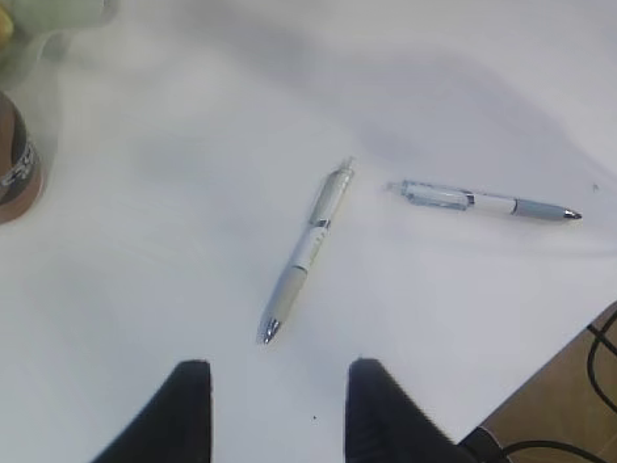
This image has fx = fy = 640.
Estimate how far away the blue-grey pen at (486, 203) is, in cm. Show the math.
Real size: about 14.4 cm
Edge pixels: (391, 190), (580, 217)
Apparent size = sqrt((580 - 391)^2 + (217 - 190)^2) = 191 px
Depth = focal length * real size / apparent size = 640 * 14.4 / 191 = 48.3 cm
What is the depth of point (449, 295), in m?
0.451
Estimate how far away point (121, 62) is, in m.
0.460
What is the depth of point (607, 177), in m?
0.505
